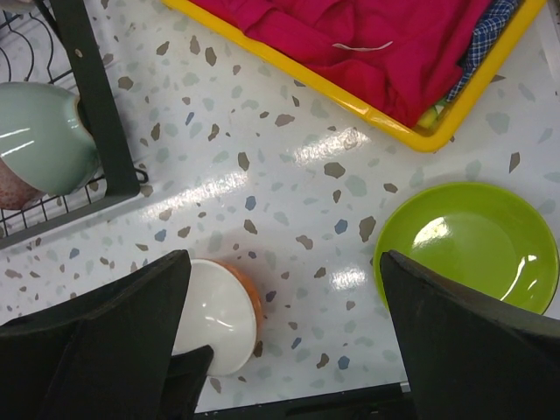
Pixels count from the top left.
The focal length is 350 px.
If the camera panned left, would the pink cloth at x=403, y=78's distance from the centre of the view grow?
Answer: Yes
If this image were projected onto a see-through screen, is the yellow tray at x=421, y=139 on the left or right for viewers on the projector's side?
Answer: Right
Which side should I shove the pink cloth at x=403, y=78 from, left or right, so it slides out of the frame across the more distant side edge?
Answer: Right
If the lime green round plate at x=473, y=232 must end up exactly halfway across the photo, which way does it travel, right or left?
Answer: Left
